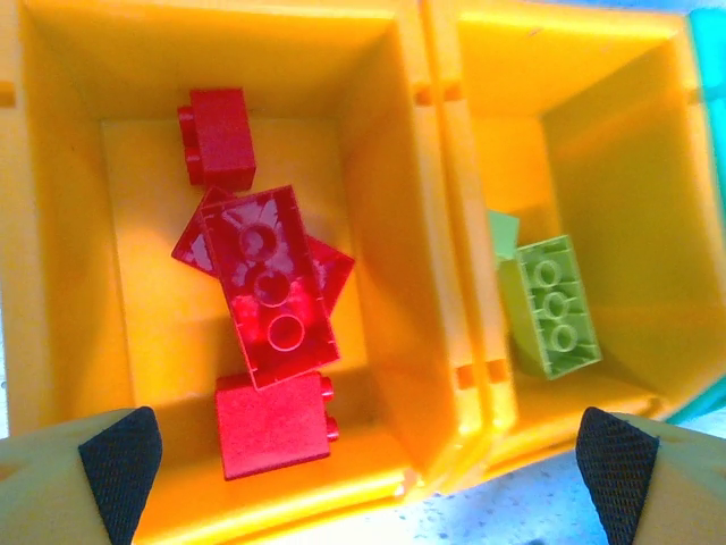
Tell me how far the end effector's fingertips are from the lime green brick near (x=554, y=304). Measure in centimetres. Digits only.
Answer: 15.8
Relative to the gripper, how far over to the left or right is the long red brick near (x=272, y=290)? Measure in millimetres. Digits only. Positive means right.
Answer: -33
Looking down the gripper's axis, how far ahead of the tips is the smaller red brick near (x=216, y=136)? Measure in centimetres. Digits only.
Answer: 9.7
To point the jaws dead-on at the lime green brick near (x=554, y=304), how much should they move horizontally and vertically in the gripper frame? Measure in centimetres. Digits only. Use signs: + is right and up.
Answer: (9.1, -4.1)
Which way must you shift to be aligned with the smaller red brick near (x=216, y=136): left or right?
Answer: left
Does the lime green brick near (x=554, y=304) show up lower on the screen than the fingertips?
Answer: no
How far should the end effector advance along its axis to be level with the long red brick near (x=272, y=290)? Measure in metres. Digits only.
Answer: 0.064
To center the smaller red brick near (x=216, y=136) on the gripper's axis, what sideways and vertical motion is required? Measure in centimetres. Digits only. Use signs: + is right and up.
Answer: (-5.7, 4.4)
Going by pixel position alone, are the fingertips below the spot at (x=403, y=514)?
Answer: no
